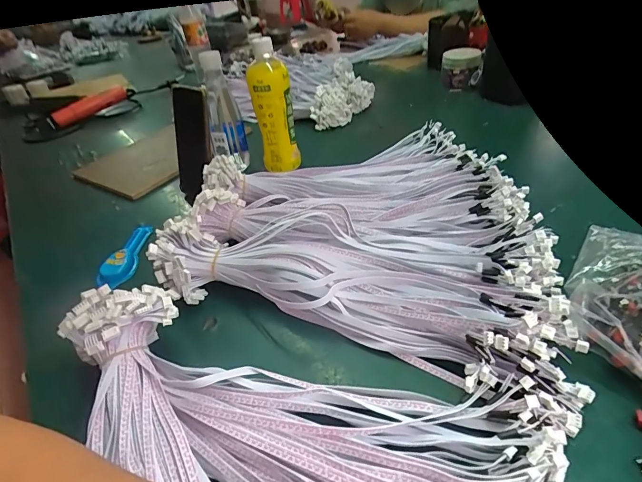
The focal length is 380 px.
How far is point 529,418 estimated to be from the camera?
27.0 centimetres

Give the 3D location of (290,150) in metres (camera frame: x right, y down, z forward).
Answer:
(-0.050, -0.150, 0.623)

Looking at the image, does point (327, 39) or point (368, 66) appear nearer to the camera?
point (368, 66)

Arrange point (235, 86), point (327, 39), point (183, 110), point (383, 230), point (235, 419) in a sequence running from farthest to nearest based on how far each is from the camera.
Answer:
point (327, 39)
point (235, 86)
point (183, 110)
point (383, 230)
point (235, 419)

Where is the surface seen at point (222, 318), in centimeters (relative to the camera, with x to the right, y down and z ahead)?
(-10.8, 8.4, 41.1)

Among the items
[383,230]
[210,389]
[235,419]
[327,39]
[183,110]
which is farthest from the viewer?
[327,39]

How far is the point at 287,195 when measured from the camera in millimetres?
525

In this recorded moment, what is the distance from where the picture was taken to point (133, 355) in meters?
0.333

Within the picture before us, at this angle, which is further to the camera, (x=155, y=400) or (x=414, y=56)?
(x=414, y=56)

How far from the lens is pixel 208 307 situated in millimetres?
421

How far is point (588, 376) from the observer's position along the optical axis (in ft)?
1.028

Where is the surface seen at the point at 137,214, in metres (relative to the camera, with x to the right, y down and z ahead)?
(-0.323, -0.047, 0.664)

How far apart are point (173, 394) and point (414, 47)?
3.411 feet

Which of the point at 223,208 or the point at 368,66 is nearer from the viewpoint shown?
the point at 223,208

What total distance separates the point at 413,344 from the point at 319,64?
914mm

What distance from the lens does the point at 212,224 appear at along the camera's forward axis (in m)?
0.487

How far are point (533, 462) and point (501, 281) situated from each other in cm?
15.4

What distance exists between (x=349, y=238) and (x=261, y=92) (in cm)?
28.1

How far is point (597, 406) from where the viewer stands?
29.0 cm

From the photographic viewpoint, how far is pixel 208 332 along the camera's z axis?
40.4cm

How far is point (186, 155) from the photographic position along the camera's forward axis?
640 millimetres

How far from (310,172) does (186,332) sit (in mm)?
291

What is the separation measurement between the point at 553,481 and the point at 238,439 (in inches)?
8.46
